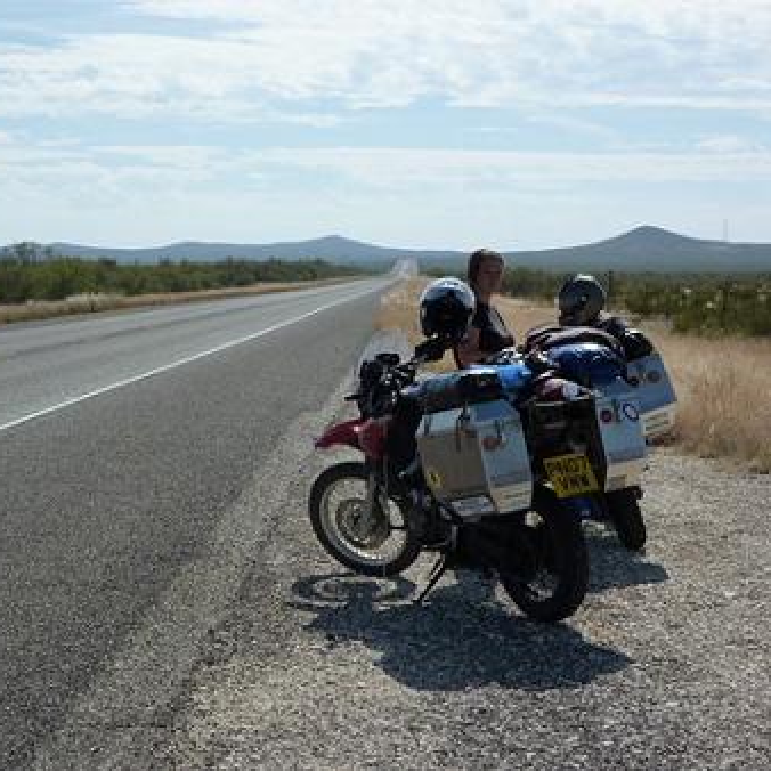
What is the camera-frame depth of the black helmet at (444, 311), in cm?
653.5
